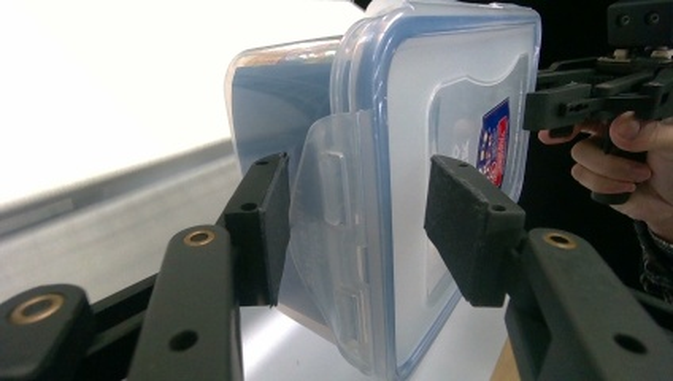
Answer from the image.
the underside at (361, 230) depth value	11.3 centimetres
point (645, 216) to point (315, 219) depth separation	15.2 centimetres
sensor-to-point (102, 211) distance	31.6 centimetres
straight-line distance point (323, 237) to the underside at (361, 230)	2.0 centimetres
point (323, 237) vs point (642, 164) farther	point (642, 164)
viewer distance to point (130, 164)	37.4 centimetres
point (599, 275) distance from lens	6.1 centimetres
